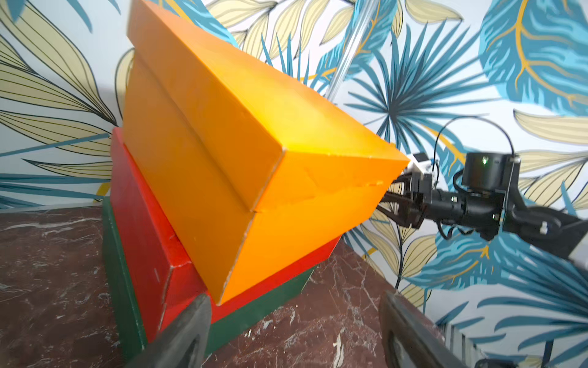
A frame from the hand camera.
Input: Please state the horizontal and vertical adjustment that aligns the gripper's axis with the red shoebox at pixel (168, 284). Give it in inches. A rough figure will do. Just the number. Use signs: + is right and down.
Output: [-4, 2]
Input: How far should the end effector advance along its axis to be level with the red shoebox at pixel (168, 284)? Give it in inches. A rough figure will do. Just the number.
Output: 2
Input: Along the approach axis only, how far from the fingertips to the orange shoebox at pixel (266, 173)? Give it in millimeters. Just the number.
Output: 34
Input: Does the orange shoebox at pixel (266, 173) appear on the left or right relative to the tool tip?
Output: left
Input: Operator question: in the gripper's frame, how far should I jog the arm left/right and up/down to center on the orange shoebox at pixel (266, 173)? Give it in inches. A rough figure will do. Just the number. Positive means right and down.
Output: [-1, -2]
